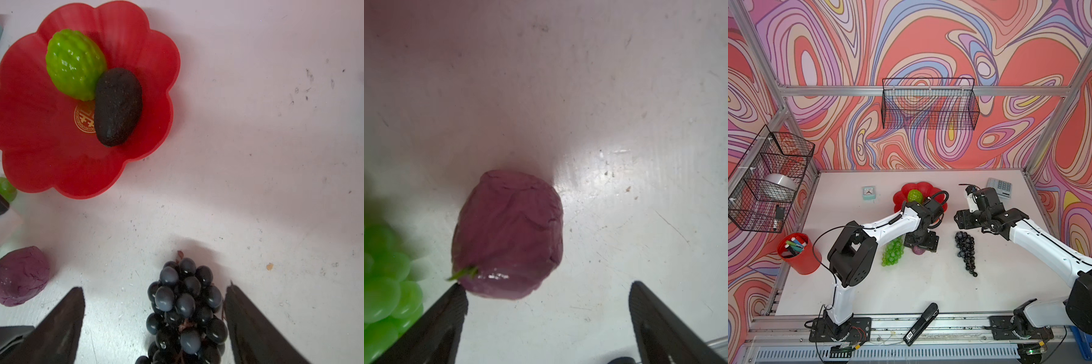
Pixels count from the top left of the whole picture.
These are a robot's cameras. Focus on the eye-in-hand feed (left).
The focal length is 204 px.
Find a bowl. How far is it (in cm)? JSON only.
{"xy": [33, 126], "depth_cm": 30.1}
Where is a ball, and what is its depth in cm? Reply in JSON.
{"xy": [75, 64], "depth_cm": 25.1}
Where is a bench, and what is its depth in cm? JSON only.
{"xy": [284, 189], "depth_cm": 24.0}
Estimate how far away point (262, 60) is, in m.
0.279
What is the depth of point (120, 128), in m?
0.241
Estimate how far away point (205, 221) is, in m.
0.245
